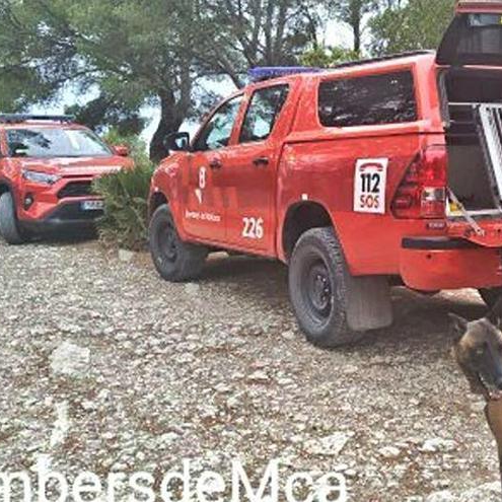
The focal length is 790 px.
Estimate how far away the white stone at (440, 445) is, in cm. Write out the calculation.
Edge pixels: (419, 447), (457, 445)
Real size ≈ 19.7 cm
Size in pixels = √((457 - 419)² + (447 - 445)²) = 38 px
Distance from the camera = focal length × real size / size in pixels = 790 × 19.7 / 38 = 409.6 cm
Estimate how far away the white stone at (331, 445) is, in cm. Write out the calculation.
Edge pixels: (304, 450), (353, 434)
Real size ≈ 26.9 cm
Size in pixels = √((353 - 304)² + (450 - 434)²) = 52 px
Distance from the camera = focal length × real size / size in pixels = 790 × 26.9 / 52 = 408.7 cm
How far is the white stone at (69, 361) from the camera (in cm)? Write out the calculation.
Edge pixels: (48, 358), (90, 358)
Real size ≈ 29.0 cm
Size in pixels = 90 - 48 = 42 px
Distance from the camera = focal length × real size / size in pixels = 790 × 29.0 / 42 = 545.5 cm
